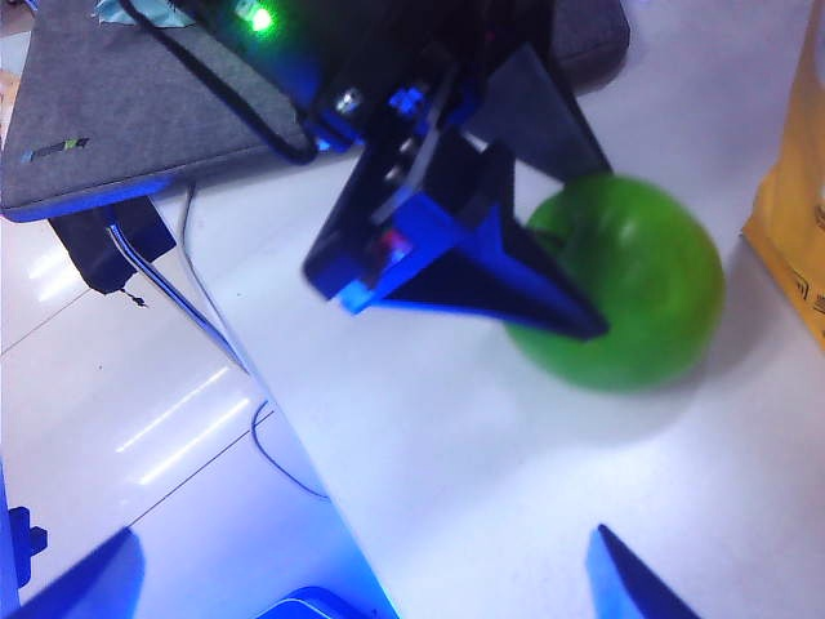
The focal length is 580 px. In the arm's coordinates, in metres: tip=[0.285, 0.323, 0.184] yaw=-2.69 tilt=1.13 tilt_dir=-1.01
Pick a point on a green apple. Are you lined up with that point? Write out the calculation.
Green apple: pixel (630, 302)
Spot straight below the gripper: below the picture
Error right in the picture ≈ 0.062 m
Error up in the picture ≈ 0.091 m
Picture right, in the arm's axes = (cos(yaw), sin(yaw)) = (cos(-2.69), sin(-2.69)) = (-0.900, -0.436)
Picture up, in the arm's axes = (-sin(yaw), cos(yaw)) = (0.436, -0.900)
Move = error right * picture right + error up * picture up = 0.062 * (-0.900, -0.436) + 0.091 * (0.436, -0.900) = (-0.016, -0.109) m
Goal = tip + move = (0.285, 0.323) + (-0.016, -0.109) = (0.269, 0.214) m
Distance to move = sqrt((-0.016)^2 + (-0.109)^2) = 0.110 m
Lined up (within 0.02 m)? 0.110 >= 0.02, so no
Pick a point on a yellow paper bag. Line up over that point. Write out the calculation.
Yellow paper bag: pixel (792, 245)
Spot straight below the gripper: below the picture
Error right in the picture ≈ 0.122 m
Error up in the picture ≈ 0.116 m
Picture right, in the arm's axes = (cos(yaw), sin(yaw)) = (cos(-2.69), sin(-2.69)) = (-0.900, -0.436)
Picture up, in the arm's axes = (-sin(yaw), cos(yaw)) = (0.436, -0.900)
Move = error right * picture right + error up * picture up = 0.122 * (-0.900, -0.436) + 0.116 * (0.436, -0.900) = (-0.059, -0.158) m
Goal = tip + move = (0.285, 0.323) + (-0.059, -0.158) = (0.226, 0.165) m
Distance to move = sqrt((-0.059)^2 + (-0.158)^2) = 0.169 m
Already lined up (within 0.02 m)? 0.169 >= 0.02, so no
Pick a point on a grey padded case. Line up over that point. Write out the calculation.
Grey padded case: pixel (128, 102)
Spot straight below the gripper: below the picture
Error right in the picture ≈ -0.223 m
Error up in the picture ≈ 0.299 m
Picture right, in the arm's axes = (cos(yaw), sin(yaw)) = (cos(-2.69), sin(-2.69)) = (-0.900, -0.436)
Picture up, in the arm's axes = (-sin(yaw), cos(yaw)) = (0.436, -0.900)
Move = error right * picture right + error up * picture up = -0.223 * (-0.900, -0.436) + 0.299 * (0.436, -0.900) = (0.331, -0.172) m
Goal = tip + move = (0.285, 0.323) + (0.331, -0.172) = (0.616, 0.151) m
Distance to move = sqrt(0.331^2 + (-0.172)^2) = 0.373 m
Already lined up (within 0.02 m)? 0.373 >= 0.02, so no
